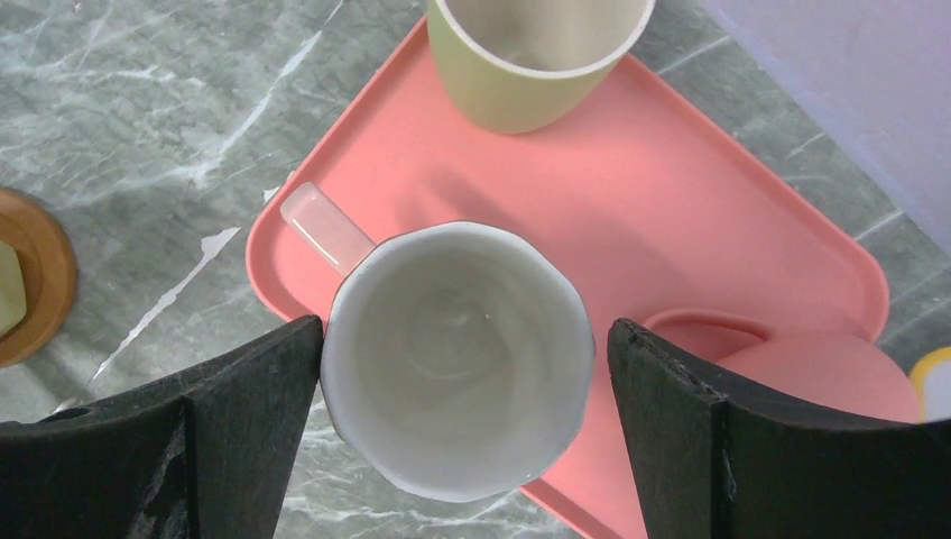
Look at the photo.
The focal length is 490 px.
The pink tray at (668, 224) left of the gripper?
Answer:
no
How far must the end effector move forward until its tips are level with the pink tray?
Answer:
around 11.3 centimetres
